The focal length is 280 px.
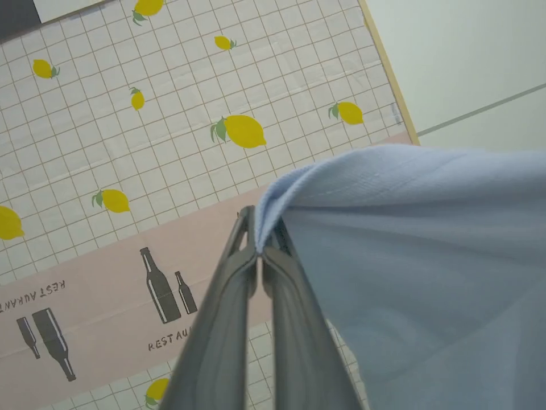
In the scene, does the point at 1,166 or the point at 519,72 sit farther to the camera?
the point at 519,72

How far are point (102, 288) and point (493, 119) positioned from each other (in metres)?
0.953

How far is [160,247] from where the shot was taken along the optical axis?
0.502 meters

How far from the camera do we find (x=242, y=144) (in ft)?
1.721

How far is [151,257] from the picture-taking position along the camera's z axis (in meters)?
0.500

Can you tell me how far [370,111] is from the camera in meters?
0.562

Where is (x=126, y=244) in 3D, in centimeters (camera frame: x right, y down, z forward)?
(-27.2, 7.3, 49.5)

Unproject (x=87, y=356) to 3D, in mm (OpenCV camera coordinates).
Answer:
(-343, 282, 484)

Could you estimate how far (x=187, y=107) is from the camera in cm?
50.5

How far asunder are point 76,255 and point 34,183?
0.507 ft

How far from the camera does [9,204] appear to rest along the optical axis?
457 millimetres

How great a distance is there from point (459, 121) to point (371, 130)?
275mm

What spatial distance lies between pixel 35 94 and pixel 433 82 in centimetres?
83.6

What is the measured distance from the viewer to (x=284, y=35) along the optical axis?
534 mm

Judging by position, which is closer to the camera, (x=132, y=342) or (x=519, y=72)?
(x=132, y=342)

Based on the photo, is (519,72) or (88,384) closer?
(88,384)

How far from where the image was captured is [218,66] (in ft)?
1.685

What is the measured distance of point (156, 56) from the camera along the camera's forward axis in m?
0.495

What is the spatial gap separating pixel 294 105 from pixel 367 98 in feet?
0.488

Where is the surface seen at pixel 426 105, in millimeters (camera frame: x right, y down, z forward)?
(348, -229, 650)

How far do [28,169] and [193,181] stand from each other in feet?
0.999
